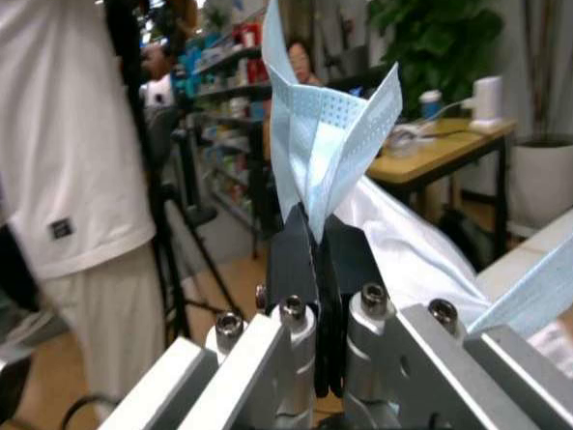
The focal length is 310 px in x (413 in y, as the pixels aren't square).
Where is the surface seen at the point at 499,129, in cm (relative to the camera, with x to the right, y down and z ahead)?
(92.9, -27.8, 138.5)

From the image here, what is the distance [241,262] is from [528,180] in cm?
201.8

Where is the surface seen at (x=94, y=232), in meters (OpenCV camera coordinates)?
(-0.384, 0.026, 0.609)

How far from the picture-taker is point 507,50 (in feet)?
7.74

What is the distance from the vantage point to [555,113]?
2.08m

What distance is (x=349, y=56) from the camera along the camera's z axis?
317.3 centimetres

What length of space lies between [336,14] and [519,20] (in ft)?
5.50

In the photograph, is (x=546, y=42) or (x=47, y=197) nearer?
(x=47, y=197)

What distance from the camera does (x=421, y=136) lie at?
1.49m

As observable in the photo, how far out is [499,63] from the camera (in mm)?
2428

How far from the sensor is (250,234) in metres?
2.98

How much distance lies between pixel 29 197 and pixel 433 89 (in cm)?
235.3

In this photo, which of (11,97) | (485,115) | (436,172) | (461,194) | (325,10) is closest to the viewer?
(11,97)

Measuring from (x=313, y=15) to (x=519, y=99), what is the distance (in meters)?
2.04

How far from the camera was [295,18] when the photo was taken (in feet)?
11.25

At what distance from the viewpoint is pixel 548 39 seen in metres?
1.91

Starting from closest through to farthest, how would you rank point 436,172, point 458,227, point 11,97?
point 11,97
point 436,172
point 458,227

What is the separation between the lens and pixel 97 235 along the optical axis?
2.003 ft

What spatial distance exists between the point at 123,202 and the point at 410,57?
7.688 feet

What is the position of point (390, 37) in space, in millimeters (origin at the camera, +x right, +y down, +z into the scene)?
(832, -1062, 2513)

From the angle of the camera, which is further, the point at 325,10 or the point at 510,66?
the point at 325,10

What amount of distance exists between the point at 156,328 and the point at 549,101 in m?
2.52

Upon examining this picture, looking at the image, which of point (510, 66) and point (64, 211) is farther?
point (510, 66)
